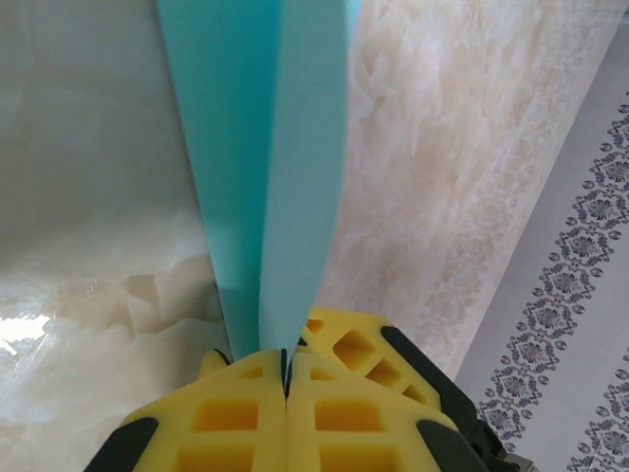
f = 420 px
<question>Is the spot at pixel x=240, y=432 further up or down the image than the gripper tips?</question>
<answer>The spot at pixel x=240, y=432 is further down in the image.</answer>
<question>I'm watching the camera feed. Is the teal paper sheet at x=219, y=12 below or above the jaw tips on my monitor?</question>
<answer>The teal paper sheet at x=219, y=12 appears above the jaw tips in the frame.</answer>
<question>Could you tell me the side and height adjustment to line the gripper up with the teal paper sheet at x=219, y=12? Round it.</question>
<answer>Move the gripper 2 centimeters left and 7 centimeters up.</answer>
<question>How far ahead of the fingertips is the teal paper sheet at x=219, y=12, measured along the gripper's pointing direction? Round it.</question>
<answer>Close to 4 centimeters.</answer>
